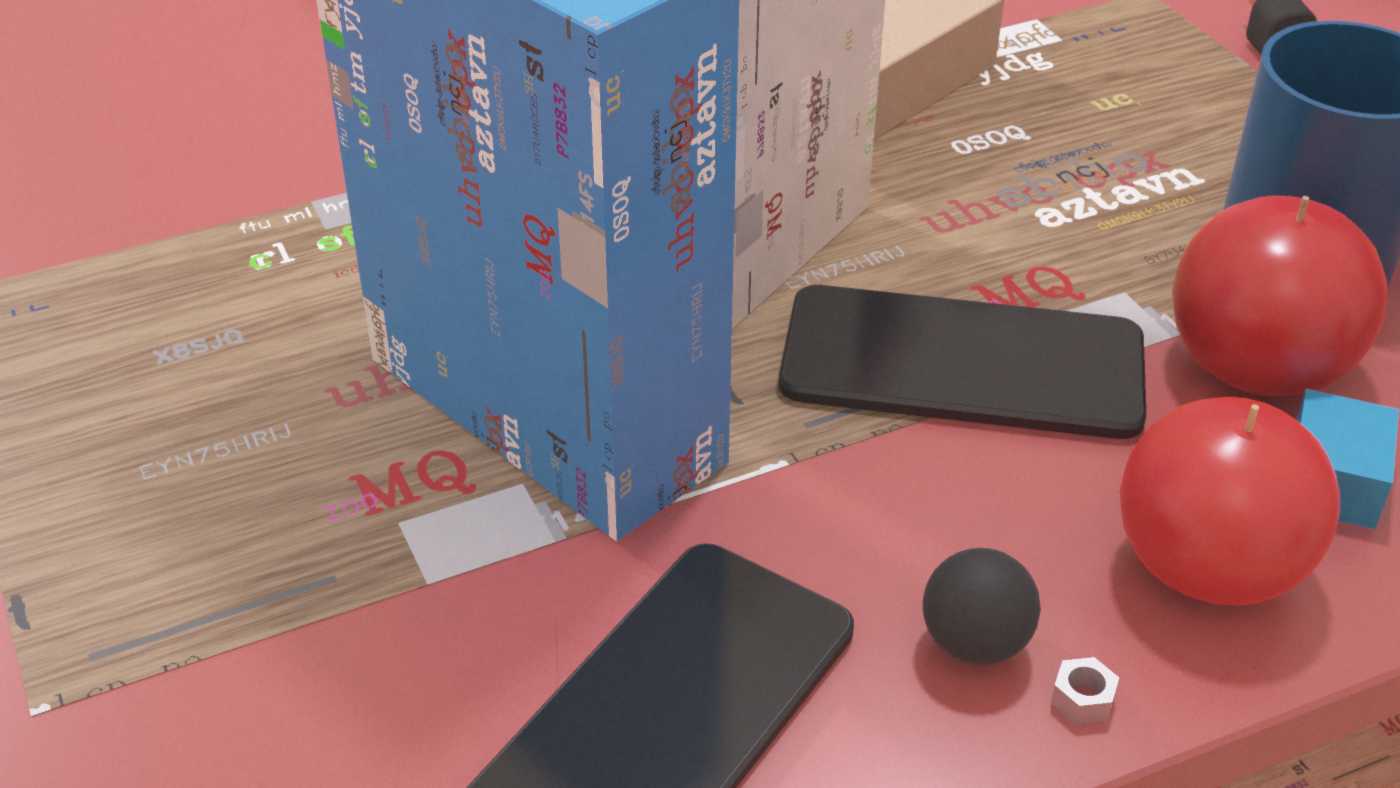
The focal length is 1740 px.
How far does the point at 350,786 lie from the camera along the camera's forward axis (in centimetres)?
56.2

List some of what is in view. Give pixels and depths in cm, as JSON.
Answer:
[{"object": "nut", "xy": [1088, 678], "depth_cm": 59.1}, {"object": "phone", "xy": [966, 361], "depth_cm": 70.9}]

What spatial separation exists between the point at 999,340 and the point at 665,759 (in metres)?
0.250

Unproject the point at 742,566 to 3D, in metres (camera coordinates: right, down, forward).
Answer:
(0.015, 0.062, 0.624)

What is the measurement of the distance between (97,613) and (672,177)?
0.844ft

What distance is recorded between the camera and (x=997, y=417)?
688 mm

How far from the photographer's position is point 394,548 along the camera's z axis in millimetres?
640

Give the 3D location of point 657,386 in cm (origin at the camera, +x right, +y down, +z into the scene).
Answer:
(-1.5, -0.3, 61.3)

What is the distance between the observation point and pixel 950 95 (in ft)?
2.871

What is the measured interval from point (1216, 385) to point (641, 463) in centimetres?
24.8

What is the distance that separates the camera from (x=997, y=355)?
0.711m

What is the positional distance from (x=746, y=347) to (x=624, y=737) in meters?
0.211

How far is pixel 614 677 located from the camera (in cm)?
58.6

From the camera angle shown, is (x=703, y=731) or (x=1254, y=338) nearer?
(x=703, y=731)

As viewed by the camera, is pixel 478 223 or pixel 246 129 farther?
pixel 246 129

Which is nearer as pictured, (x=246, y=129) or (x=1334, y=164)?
(x=1334, y=164)

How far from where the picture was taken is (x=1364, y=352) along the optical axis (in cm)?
67.5

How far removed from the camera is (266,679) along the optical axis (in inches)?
23.42
